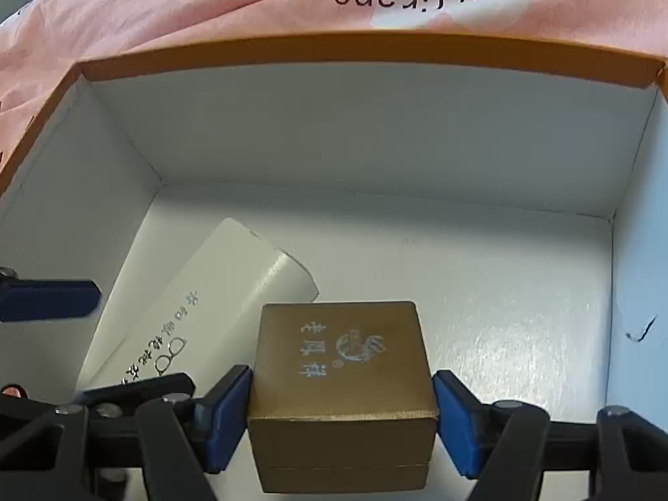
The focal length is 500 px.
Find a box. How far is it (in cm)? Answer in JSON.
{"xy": [343, 404], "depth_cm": 13.4}
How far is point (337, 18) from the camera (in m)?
0.35
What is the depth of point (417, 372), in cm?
14.3
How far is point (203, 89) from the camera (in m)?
0.23
